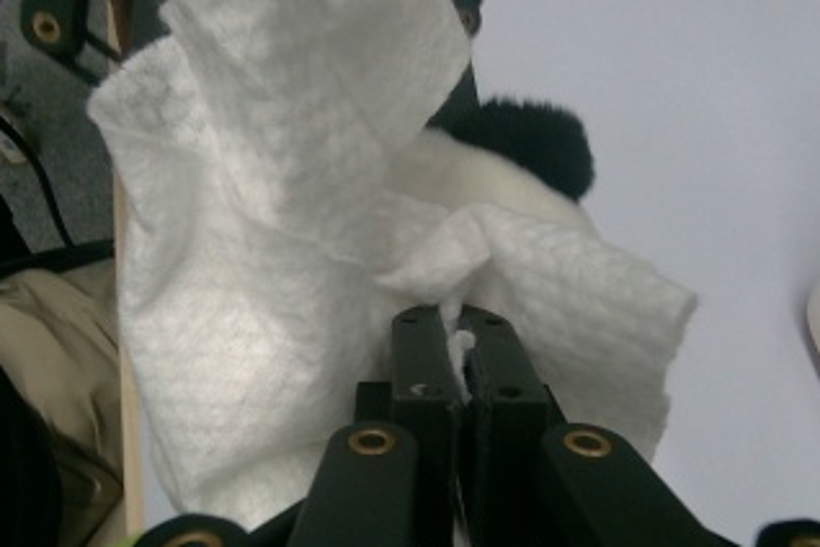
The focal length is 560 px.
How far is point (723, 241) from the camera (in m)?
0.294
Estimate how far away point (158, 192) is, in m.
0.103
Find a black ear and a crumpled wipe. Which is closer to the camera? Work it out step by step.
Black ear: at (527, 143), depth: about 31.8 cm
Crumpled wipe: at (269, 298), depth: about 10.1 cm
Depths: 10.1 < 31.8
Closer to the camera: crumpled wipe
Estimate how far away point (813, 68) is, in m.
0.349
